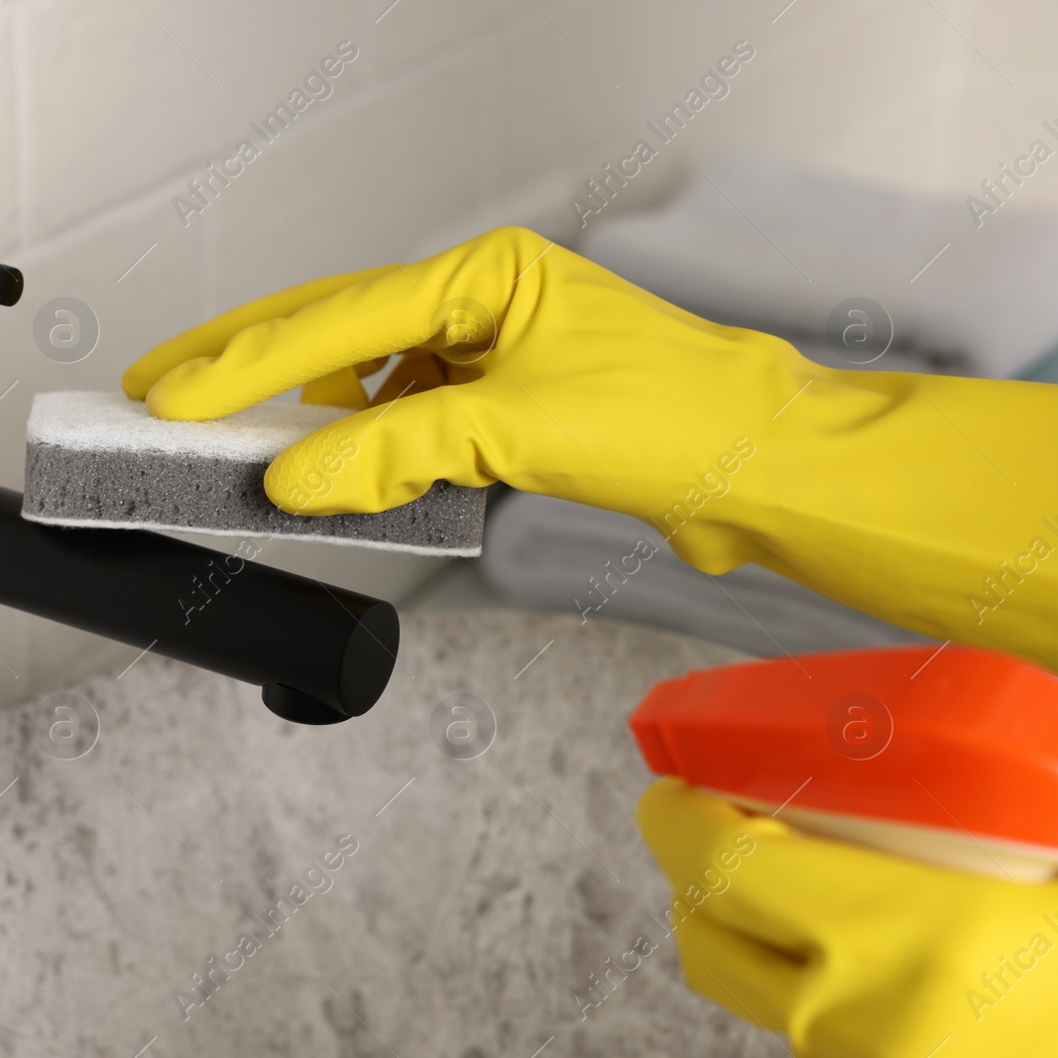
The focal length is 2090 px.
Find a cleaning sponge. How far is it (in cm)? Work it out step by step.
Position in the image: (209, 478)
Opposite edges: (29, 446), (483, 523)
Apparent size = sqrt((483 - 29)^2 + (523 - 446)^2) = 460 px
Real size: about 9.8 cm
Distance from the camera = focal length * real size / apparent size = 2090 * 9.8 / 460 = 44.5 cm
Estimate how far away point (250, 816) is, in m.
0.628
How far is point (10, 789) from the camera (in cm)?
57.3
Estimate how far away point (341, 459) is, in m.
0.432
